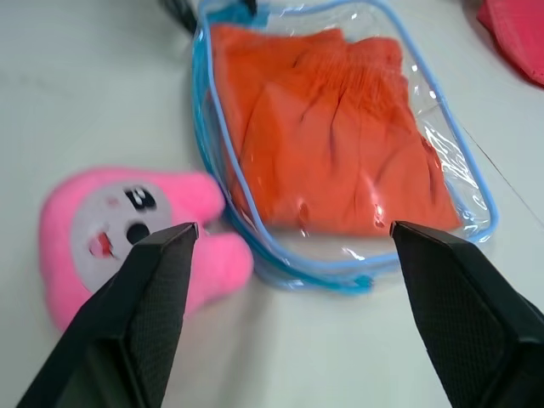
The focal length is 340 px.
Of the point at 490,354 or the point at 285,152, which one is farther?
the point at 285,152

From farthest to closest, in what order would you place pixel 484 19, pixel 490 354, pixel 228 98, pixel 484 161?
pixel 484 19, pixel 484 161, pixel 228 98, pixel 490 354

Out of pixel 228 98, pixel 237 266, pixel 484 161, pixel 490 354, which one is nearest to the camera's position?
pixel 490 354

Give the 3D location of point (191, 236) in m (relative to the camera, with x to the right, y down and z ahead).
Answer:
(-0.023, 0.010, 0.099)

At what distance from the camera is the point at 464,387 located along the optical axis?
0.067 metres

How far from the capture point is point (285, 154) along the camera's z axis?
0.196 meters

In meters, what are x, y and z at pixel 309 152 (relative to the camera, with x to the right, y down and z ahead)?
(0.025, -0.031, 0.203)

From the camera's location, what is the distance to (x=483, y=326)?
0.062 meters

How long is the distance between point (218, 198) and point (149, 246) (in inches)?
3.88

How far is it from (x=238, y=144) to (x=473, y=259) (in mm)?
145

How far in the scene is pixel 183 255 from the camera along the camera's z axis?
0.090 meters

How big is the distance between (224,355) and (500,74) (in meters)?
0.442

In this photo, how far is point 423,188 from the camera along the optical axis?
22.2 centimetres

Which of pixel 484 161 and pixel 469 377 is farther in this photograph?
pixel 484 161

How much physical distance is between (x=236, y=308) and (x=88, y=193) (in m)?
0.095

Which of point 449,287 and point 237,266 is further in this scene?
point 237,266

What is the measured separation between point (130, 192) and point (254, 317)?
0.093 m

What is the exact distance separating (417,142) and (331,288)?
0.412ft

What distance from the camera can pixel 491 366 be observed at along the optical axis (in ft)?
0.197

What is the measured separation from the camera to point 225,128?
192 millimetres

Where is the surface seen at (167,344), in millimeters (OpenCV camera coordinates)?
(-22, 31, 74)

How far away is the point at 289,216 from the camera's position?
186 millimetres

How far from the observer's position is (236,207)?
181 millimetres
